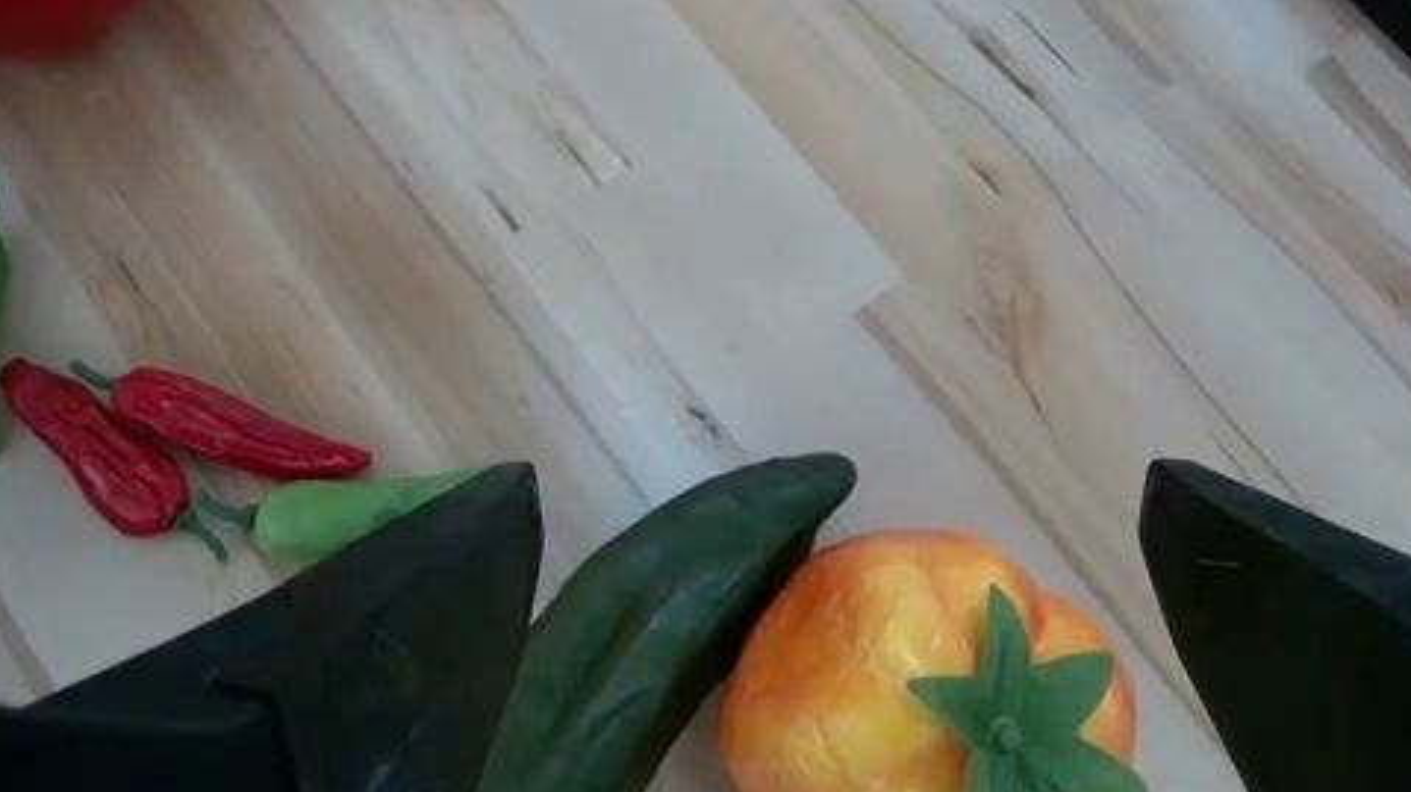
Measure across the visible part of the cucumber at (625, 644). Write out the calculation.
Actual span ≈ 3.8 cm
Edge pixels: (555, 596), (703, 698)
Apparent span = √((703 - 555)² + (698 - 596)²) = 180 px
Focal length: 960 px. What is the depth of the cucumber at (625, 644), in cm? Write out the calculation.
Depth = focal length × actual span / apparent span = 960 × 3.8 / 180 = 20.3 cm
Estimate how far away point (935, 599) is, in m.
0.178
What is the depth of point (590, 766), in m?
0.185
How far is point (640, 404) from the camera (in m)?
0.244
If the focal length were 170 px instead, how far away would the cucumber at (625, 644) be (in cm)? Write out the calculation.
Depth = focal length × actual span / apparent span = 170 × 3.8 / 180 = 3.6 cm
